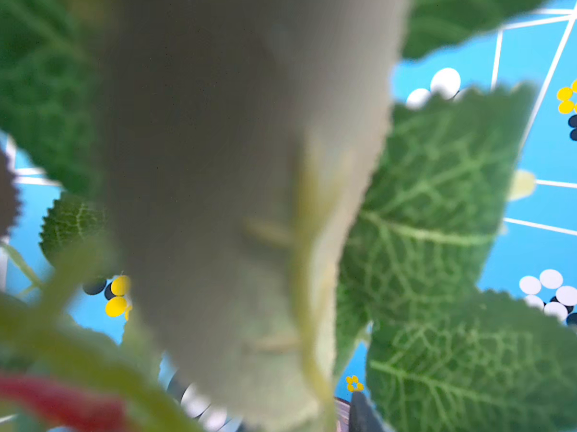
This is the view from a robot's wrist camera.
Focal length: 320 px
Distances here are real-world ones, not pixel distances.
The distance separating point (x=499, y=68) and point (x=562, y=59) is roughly 2.3 inches.
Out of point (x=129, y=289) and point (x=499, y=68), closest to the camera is point (x=129, y=289).
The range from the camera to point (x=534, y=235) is 14.0 inches.
